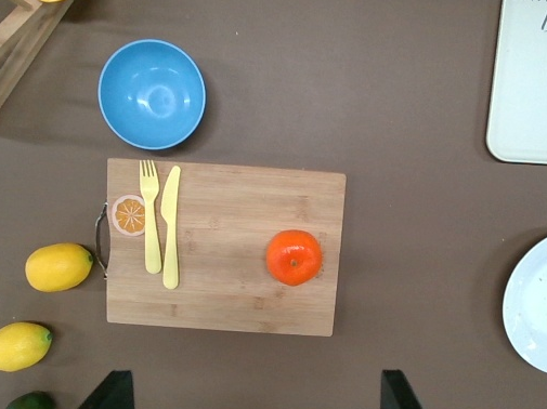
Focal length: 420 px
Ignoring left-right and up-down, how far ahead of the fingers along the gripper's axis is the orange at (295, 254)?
37.1 centimeters
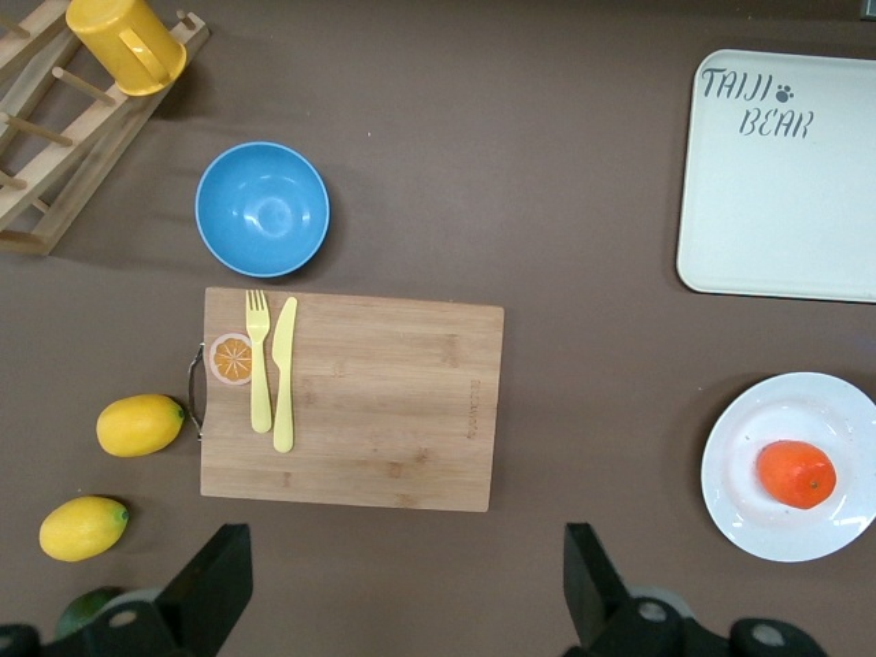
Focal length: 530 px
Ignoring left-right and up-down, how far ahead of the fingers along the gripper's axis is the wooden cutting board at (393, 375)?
42.5 centimeters
